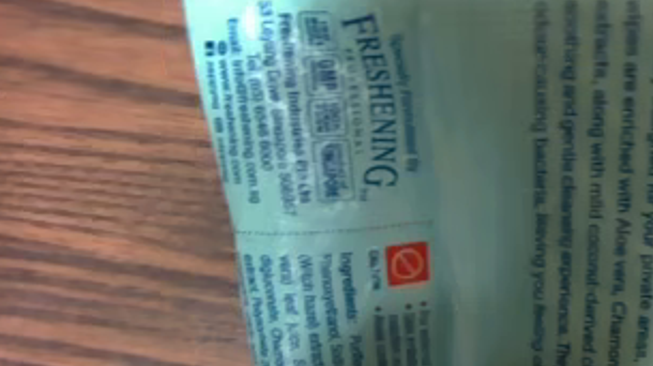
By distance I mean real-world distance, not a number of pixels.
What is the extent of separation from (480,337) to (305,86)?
37 mm

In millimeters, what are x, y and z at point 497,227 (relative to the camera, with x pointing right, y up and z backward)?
(20, -5, -80)

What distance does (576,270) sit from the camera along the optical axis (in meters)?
0.078

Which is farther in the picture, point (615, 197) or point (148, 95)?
point (148, 95)

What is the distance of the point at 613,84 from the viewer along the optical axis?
0.072 metres

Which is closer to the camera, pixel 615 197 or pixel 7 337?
pixel 615 197

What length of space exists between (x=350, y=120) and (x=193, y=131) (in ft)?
0.120

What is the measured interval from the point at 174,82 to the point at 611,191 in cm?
6.6

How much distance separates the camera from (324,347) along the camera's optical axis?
8.8 cm

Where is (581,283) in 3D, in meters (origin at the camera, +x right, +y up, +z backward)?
(0.030, -0.012, -0.078)

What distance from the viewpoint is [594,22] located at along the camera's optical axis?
71 mm

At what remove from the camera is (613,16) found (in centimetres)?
7.0

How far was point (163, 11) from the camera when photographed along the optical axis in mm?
107

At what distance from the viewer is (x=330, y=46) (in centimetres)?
7.9

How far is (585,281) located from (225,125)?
1.82 inches

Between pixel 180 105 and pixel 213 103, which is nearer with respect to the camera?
pixel 213 103

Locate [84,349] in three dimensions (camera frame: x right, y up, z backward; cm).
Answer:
(-4.0, -2.8, -12.2)

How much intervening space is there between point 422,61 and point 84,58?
2.27 inches

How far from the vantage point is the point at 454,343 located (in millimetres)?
86

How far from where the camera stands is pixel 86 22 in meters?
0.110

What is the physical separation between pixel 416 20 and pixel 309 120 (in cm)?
1.7
